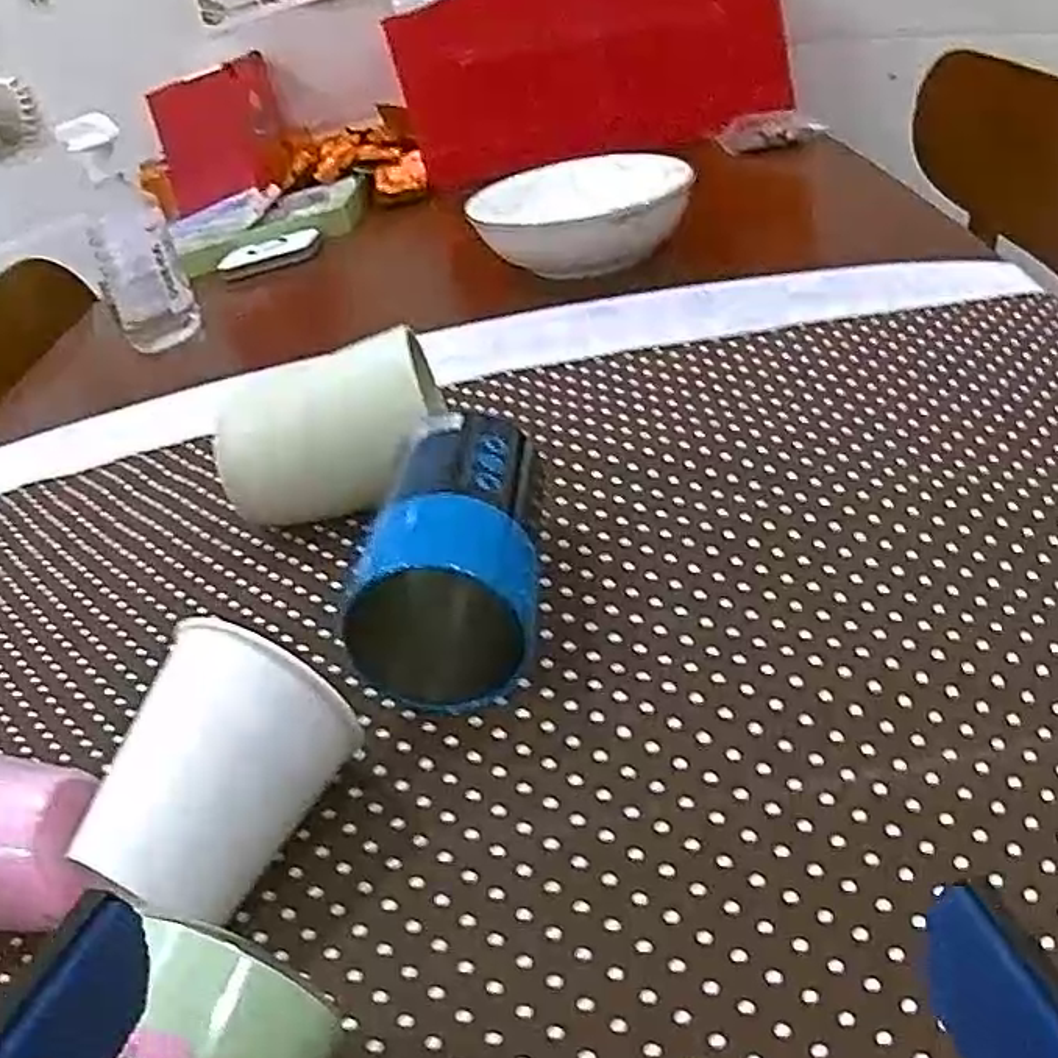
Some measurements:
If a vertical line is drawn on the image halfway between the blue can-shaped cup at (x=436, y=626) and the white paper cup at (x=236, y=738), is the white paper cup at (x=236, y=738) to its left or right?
left

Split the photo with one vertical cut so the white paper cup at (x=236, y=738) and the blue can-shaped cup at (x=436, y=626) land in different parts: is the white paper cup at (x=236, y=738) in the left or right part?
left

